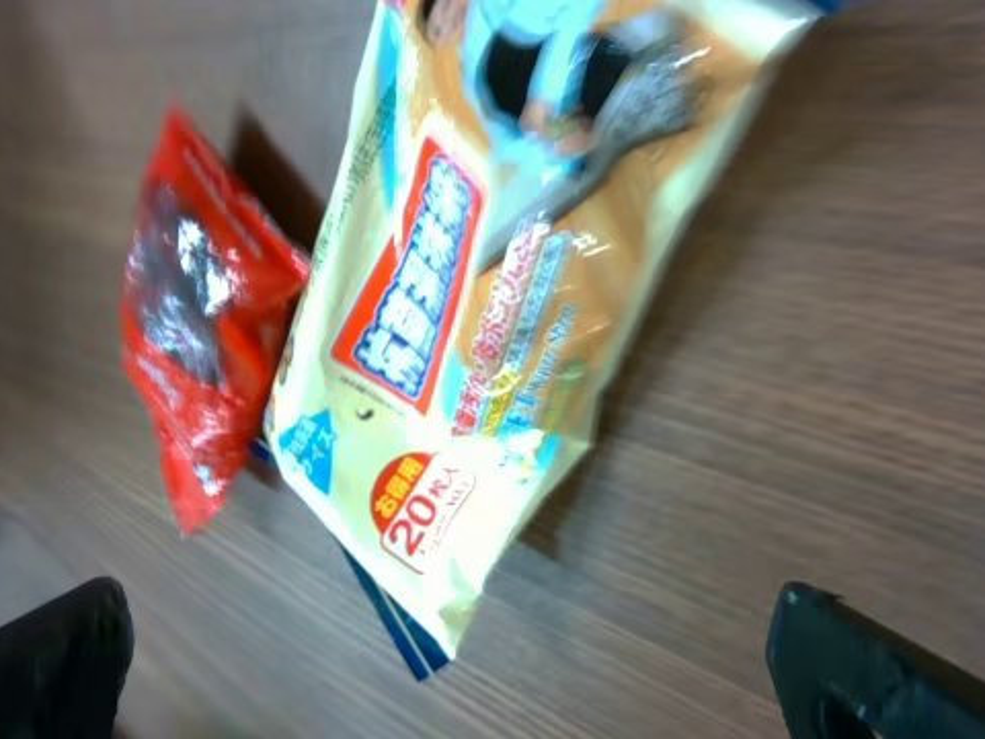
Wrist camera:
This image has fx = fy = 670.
Operator: how far is the packet at column 553, row 111 off the gripper centerline, left or right?
(A) right: 23 mm (B) left: 23 mm
Robot: (A)
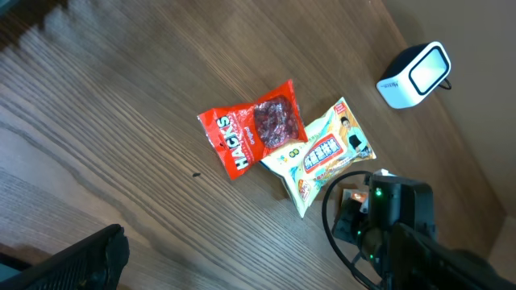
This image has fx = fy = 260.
Operator: how far is the yellow wipes pack at column 307, row 163 off the gripper centerline, left or right?
(A) right: 88 mm (B) left: 88 mm
Robot: (A)
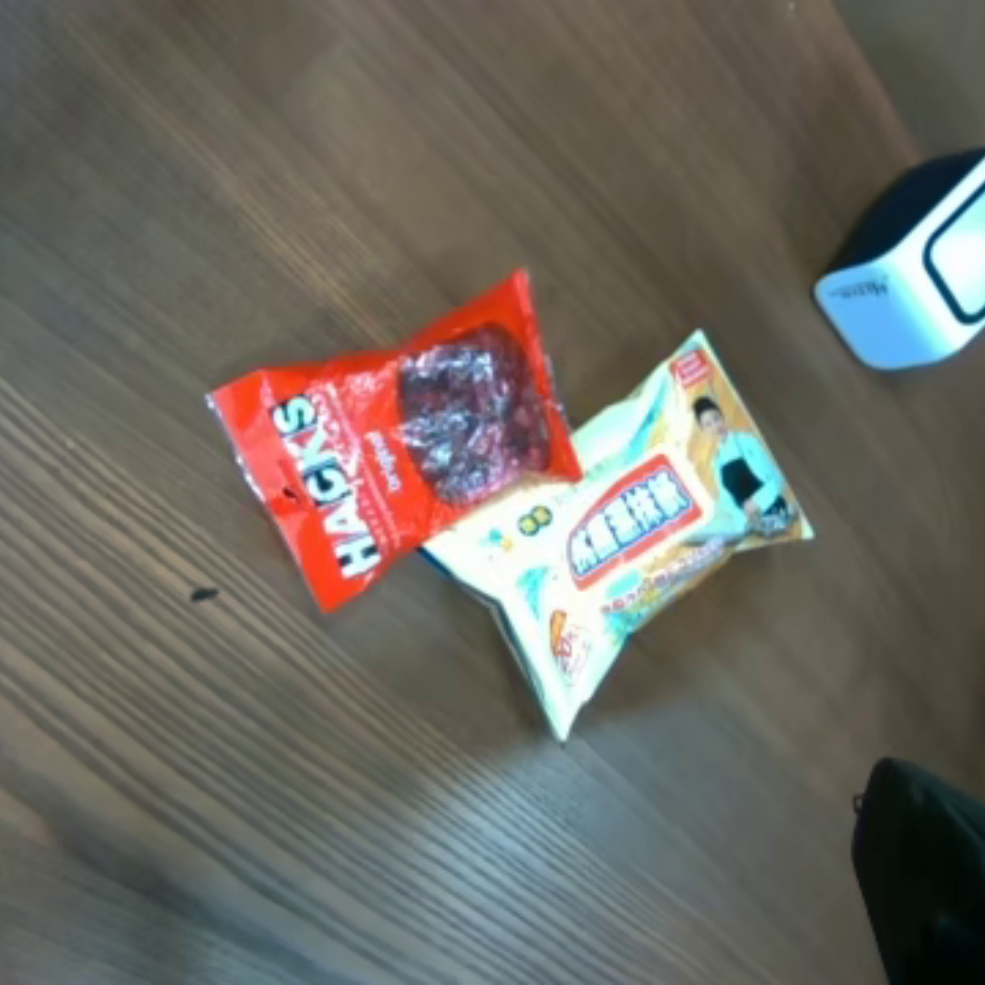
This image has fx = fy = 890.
Operator: how far is the red foil packet at column 378, row 436 off the gripper centerline, left or right in mm?
Robot: left: 17 mm
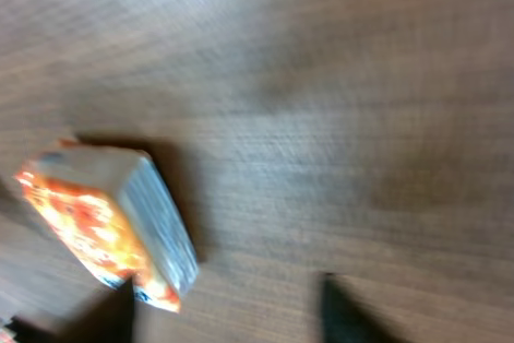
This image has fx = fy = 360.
Operator: how far is the packet at column 94, row 189 off the gripper centerline, left or right?
(A) right: 42 mm (B) left: 42 mm
Robot: (B)
